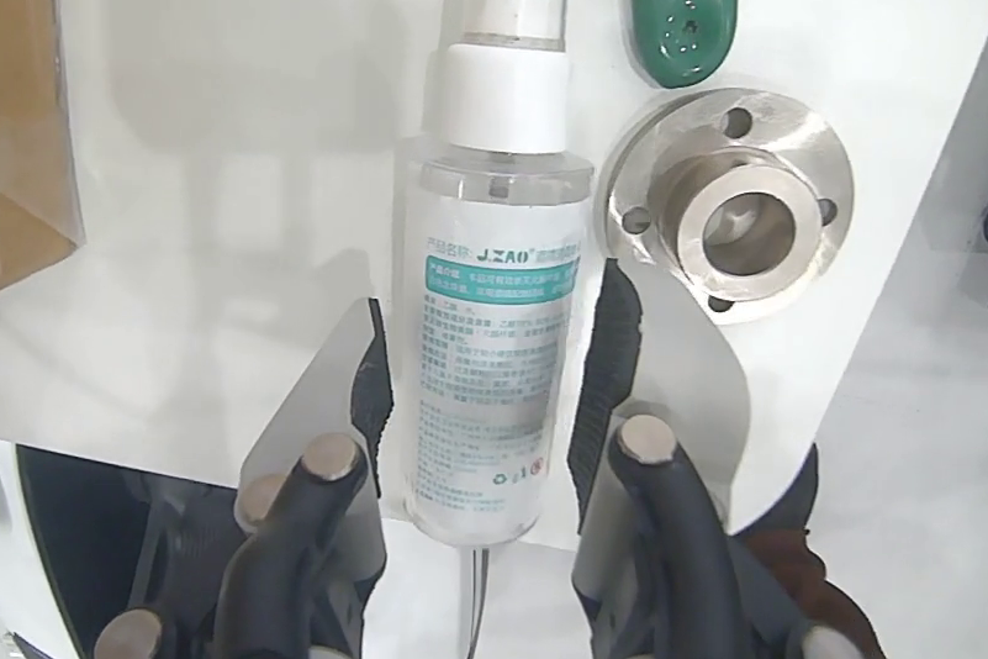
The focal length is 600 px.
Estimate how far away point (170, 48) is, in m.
0.141
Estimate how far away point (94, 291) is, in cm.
17.3
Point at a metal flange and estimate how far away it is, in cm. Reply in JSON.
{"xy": [733, 188], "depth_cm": 12.1}
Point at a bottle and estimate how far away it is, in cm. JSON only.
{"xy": [492, 193], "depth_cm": 10.6}
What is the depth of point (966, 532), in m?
0.887
